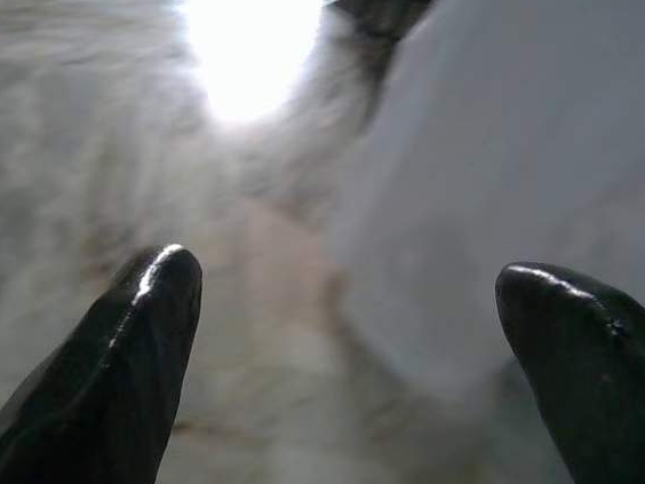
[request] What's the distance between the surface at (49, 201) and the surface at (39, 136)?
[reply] About 210 mm
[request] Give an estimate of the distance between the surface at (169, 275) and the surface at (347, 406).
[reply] About 789 mm
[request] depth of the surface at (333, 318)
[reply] About 906 mm
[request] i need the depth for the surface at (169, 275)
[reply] About 85 mm
